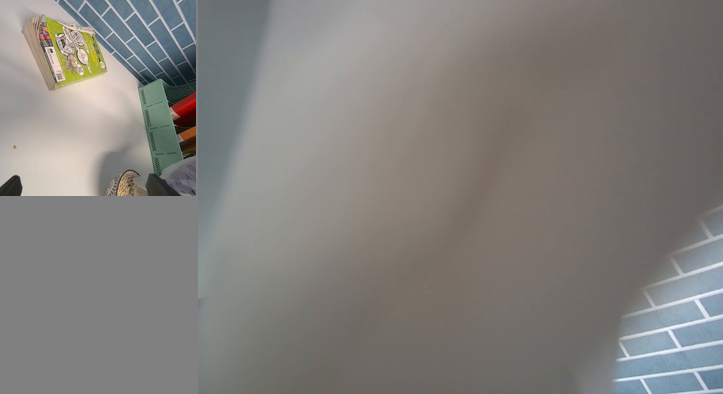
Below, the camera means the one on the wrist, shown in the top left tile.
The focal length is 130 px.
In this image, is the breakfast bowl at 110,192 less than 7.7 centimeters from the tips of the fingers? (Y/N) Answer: N
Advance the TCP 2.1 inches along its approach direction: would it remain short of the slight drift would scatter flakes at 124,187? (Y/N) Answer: Y
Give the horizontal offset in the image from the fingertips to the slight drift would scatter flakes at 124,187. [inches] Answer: About 3.0 inches right.
